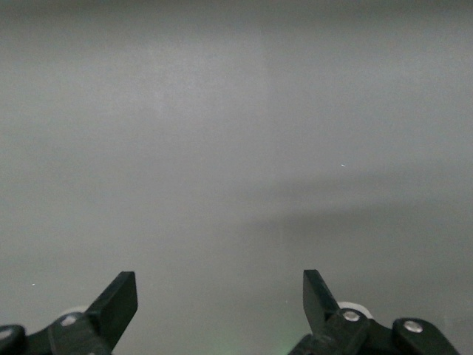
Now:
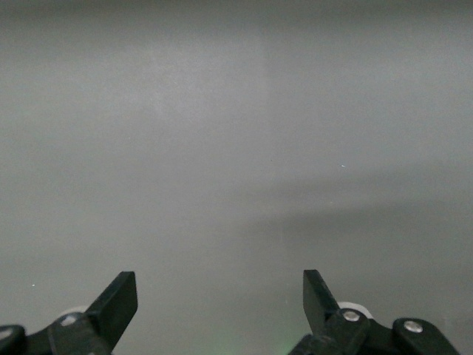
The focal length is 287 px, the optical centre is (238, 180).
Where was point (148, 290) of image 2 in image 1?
[148, 290]
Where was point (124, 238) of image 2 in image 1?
[124, 238]
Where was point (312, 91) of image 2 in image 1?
[312, 90]
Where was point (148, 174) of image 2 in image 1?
[148, 174]
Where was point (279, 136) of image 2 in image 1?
[279, 135]
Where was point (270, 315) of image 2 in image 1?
[270, 315]
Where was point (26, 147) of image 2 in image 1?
[26, 147]
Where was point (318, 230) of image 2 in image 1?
[319, 229]
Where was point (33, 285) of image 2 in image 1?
[33, 285]
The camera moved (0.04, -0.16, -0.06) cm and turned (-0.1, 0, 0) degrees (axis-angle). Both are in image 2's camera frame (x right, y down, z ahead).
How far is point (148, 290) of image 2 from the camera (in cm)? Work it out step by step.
Match in image 1: (148, 290)
Lens distortion: small
With the camera's turn undone = (148, 290) rotated by (0.1, 0, 0) degrees = (148, 289)
Shift in y = 289 − 290 = -1 px, too small to triangulate
Estimated depth ≈ 63.6 cm
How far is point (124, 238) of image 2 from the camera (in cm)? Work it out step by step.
Match in image 1: (124, 238)
Lens distortion: small
With the camera's turn undone = (124, 238) rotated by (0.1, 0, 0) degrees = (124, 237)
Shift in y = 237 − 238 = -1 px, too small to triangulate
Estimated depth ≈ 61.2 cm
